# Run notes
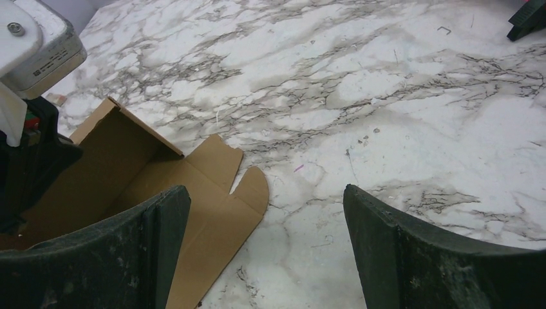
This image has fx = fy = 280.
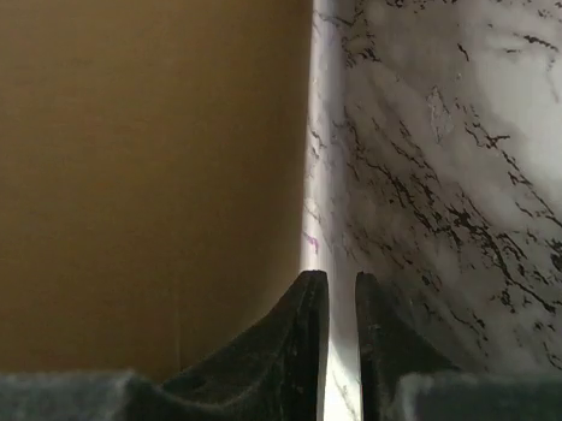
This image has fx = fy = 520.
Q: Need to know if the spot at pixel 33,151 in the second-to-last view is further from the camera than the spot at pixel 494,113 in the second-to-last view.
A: no
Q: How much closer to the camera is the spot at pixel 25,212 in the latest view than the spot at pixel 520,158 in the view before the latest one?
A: 9.5 cm
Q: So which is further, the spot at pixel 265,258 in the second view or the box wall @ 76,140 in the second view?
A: the spot at pixel 265,258 in the second view
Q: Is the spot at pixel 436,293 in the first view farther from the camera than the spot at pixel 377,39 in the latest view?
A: no
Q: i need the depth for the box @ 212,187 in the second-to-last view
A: about 31.1 cm
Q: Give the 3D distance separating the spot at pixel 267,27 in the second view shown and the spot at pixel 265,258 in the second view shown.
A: about 6.6 cm
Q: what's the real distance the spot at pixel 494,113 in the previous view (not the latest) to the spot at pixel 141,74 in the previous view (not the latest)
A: about 50.6 cm
